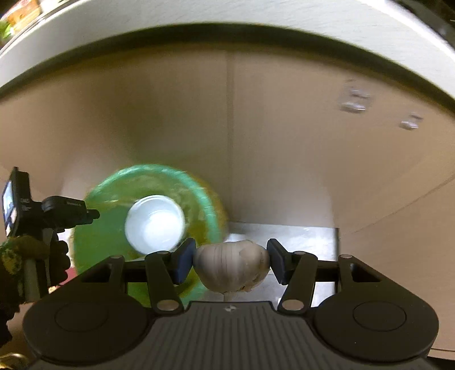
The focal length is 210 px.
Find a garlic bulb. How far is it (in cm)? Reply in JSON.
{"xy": [230, 270], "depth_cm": 11.0}
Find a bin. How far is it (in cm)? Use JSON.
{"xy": [96, 244], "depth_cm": 38.8}
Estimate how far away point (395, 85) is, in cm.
17.1
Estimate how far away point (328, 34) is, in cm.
13.6
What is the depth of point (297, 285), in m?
0.07
